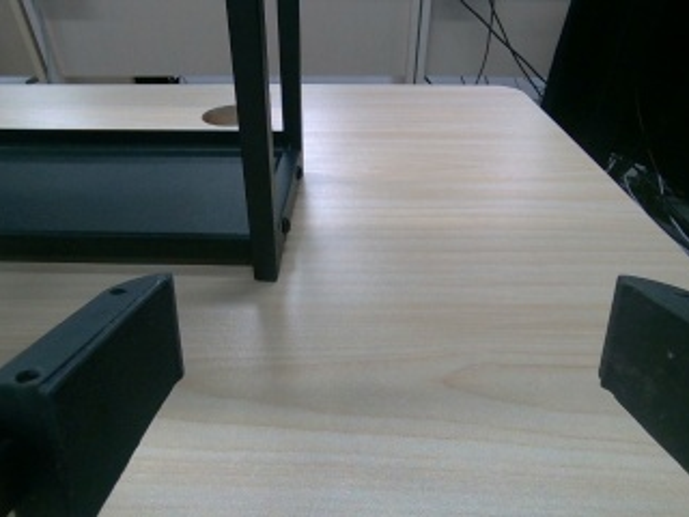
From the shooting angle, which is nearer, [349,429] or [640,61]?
[349,429]

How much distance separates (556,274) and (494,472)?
0.279 feet

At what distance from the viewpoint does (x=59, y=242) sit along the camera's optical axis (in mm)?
167

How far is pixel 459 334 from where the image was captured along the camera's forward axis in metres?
0.140

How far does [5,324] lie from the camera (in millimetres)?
143

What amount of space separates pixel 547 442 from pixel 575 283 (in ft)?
0.227

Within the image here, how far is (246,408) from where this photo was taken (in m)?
0.118

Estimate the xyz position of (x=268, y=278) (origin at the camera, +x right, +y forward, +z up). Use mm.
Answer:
(-26, 159, -7)

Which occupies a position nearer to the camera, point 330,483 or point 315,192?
point 330,483

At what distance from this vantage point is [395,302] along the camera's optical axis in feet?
0.499

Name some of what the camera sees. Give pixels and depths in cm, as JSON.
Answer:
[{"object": "rack leg", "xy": [259, 138], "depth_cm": 12.9}]

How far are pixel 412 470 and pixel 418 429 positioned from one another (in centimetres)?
1.1

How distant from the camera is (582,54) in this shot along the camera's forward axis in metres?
0.816

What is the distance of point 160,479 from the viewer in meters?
0.102

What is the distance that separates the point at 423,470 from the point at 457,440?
1.2cm

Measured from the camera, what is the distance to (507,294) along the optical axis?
156 mm

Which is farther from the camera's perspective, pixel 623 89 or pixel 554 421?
pixel 623 89

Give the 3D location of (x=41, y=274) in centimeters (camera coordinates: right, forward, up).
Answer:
(-10.7, 16.5, -0.6)
